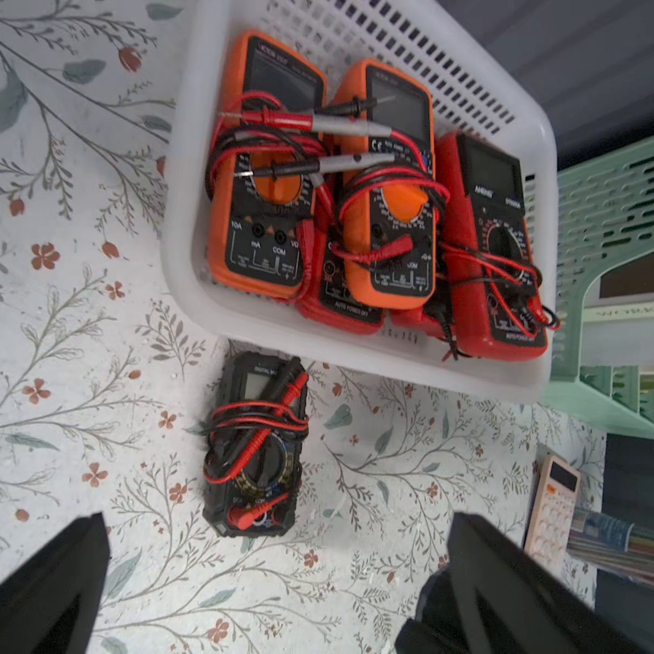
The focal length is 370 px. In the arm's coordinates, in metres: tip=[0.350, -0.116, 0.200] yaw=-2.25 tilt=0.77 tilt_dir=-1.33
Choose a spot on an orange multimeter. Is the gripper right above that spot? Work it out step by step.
Orange multimeter: at (260, 207)
Going straight down, the gripper lands at: (138, 436)
Error right in the picture ≈ 0.068 m
Error up in the picture ≈ 0.149 m
Picture right, in the arm's axes = (cos(yaw), sin(yaw)) = (cos(-2.25), sin(-2.25)) = (-0.628, -0.778)
Picture up, in the arm's axes = (-sin(yaw), cos(yaw)) = (0.778, -0.628)
Move = error right × picture right + error up × picture up = 0.068 × (-0.628, -0.778) + 0.149 × (0.778, -0.628) = (0.073, -0.146) m
New position = tip + move = (0.350, -0.116) + (0.073, -0.146) = (0.423, -0.262) m
Distance to move = √(0.073² + (-0.146)²) = 0.163 m
Lined up (within 0.02 m)? 0.163 ≥ 0.02, so no
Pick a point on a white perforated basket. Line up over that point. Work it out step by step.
White perforated basket: at (406, 32)
Going straight down, the gripper lands at: (138, 436)
Error right in the picture ≈ 0.171 m
Error up in the picture ≈ 0.286 m
Picture right, in the arm's axes = (cos(yaw), sin(yaw)) = (cos(-2.25), sin(-2.25)) = (-0.628, -0.778)
Picture up, in the arm's axes = (-sin(yaw), cos(yaw)) = (0.778, -0.628)
Move = error right × picture right + error up × picture up = 0.171 × (-0.628, -0.778) + 0.286 × (0.778, -0.628) = (0.115, -0.313) m
New position = tip + move = (0.350, -0.116) + (0.115, -0.313) = (0.465, -0.429) m
Distance to move = √(0.115² + (-0.313)²) = 0.333 m
Lined up to begin with (within 0.02 m)? 0.333 ≥ 0.02, so no
